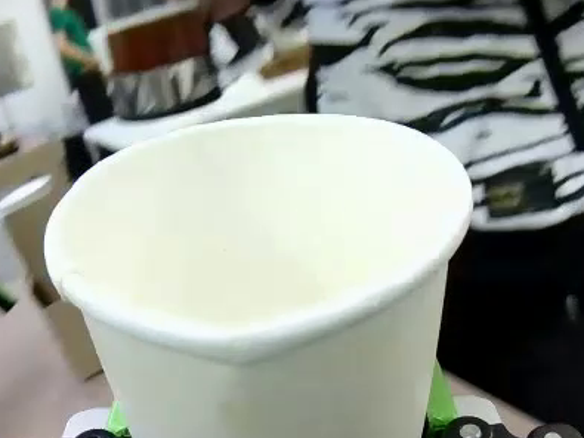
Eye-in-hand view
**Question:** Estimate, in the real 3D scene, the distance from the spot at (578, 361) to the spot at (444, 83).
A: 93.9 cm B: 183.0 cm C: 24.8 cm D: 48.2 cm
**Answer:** C

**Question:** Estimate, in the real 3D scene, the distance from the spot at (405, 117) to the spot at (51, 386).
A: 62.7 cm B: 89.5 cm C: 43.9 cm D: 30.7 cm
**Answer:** C

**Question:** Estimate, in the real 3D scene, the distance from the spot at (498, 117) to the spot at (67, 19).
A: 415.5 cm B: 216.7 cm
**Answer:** A

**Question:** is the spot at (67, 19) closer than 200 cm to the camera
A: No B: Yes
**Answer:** A

